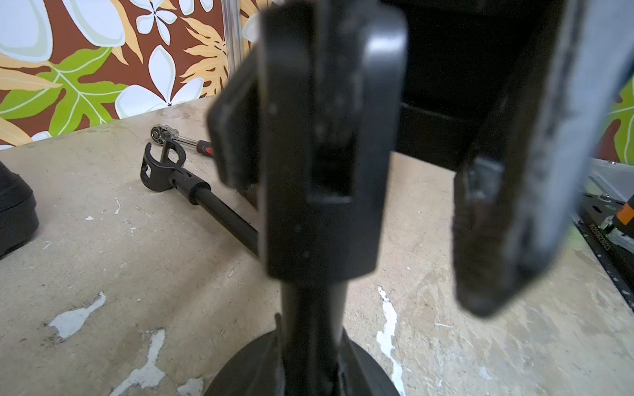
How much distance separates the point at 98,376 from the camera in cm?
13.8

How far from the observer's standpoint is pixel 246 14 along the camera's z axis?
2.145 feet

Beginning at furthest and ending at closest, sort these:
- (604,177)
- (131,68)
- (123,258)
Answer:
(131,68) → (604,177) → (123,258)

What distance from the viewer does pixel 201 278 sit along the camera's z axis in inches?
7.69

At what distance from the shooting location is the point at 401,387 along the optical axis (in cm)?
15.0

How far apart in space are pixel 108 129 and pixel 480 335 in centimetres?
55.5

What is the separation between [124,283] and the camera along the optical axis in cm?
18.5

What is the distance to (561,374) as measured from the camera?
16.6 cm

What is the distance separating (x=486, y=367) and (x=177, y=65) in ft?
2.321

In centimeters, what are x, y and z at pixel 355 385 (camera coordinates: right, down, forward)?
(0.9, 4.4, 6.1)

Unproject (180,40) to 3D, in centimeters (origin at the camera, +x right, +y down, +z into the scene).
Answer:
(-31.1, -33.6, 55.8)

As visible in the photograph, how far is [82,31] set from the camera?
39.9cm

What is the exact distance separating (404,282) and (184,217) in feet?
0.717

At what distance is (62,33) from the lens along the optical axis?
0.378 metres

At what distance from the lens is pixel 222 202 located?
232 mm

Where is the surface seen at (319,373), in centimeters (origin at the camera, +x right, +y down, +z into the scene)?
(0.1, 4.3, 6.5)

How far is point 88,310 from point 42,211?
148 mm

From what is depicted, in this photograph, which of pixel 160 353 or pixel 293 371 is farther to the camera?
pixel 160 353

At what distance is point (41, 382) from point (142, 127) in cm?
39.0

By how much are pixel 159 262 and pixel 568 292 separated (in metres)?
0.357

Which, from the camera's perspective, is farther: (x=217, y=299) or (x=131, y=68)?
(x=131, y=68)

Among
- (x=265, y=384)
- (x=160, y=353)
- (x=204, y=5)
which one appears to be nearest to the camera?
(x=265, y=384)

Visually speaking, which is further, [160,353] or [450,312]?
[450,312]
